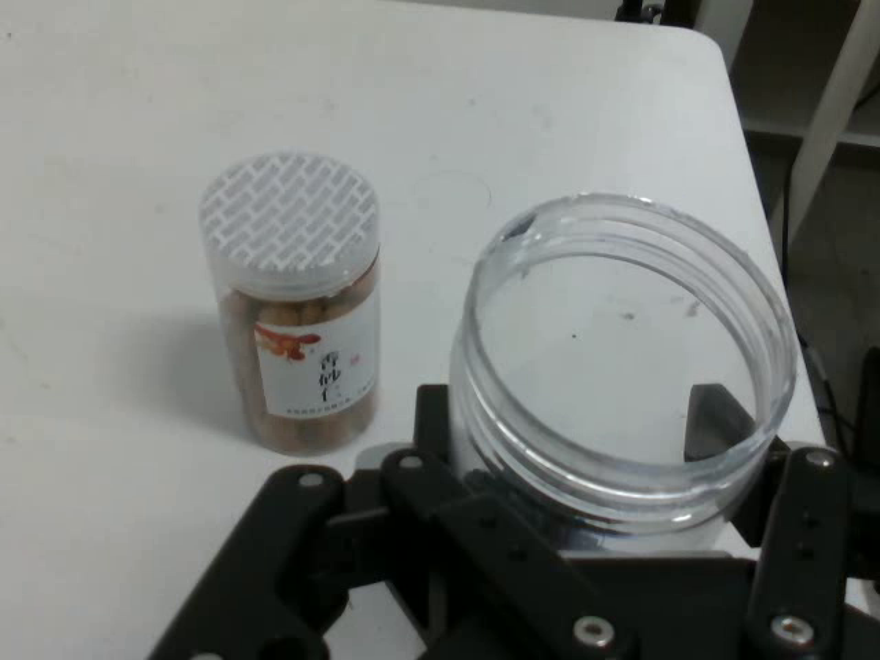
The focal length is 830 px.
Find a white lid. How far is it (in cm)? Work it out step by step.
Pixel: (289, 219)
Edge pixels: (201, 225), (377, 225)
Apparent size = 377 - 201 = 176 px
Real size ~ 6.1 cm
Depth = focal length * real size / apparent size = 830 * 6.1 / 176 = 28.8 cm
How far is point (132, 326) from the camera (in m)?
0.410
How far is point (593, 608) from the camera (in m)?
0.097
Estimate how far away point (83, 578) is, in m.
0.326
